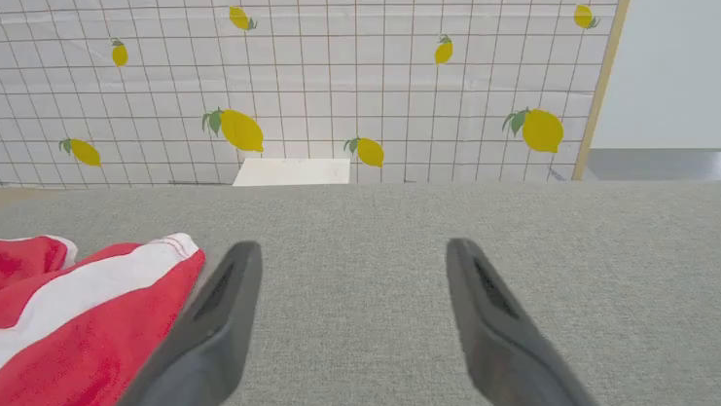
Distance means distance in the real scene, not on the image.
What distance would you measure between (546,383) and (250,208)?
36.4 centimetres

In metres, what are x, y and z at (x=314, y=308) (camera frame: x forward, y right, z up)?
(0.301, -0.030, -0.067)

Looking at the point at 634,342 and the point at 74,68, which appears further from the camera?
the point at 74,68

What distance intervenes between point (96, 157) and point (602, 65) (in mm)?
1002

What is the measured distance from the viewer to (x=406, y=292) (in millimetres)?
314

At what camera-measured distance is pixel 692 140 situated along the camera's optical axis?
1.15 meters

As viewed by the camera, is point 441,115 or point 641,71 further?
point 641,71

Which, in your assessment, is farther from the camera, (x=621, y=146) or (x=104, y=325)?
(x=621, y=146)

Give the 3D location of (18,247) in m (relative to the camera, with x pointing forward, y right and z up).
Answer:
(0.317, -0.240, -0.031)

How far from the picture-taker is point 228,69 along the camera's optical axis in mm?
876

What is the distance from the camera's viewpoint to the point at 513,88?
0.90 metres

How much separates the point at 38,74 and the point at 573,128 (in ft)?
3.38

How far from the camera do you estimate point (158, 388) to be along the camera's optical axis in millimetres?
68

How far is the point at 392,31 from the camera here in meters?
0.84

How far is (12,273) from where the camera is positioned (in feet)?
1.01

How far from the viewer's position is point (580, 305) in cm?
30.4

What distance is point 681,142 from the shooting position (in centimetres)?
115.3

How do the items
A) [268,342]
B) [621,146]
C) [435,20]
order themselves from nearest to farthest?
1. [268,342]
2. [435,20]
3. [621,146]

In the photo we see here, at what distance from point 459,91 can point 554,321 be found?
2.210 ft

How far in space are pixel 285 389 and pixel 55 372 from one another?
11.2 cm

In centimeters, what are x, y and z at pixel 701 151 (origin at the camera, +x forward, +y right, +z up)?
(116.5, 81.2, 12.3)

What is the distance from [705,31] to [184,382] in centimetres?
126.6

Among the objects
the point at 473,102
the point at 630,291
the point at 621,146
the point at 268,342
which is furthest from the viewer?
the point at 621,146
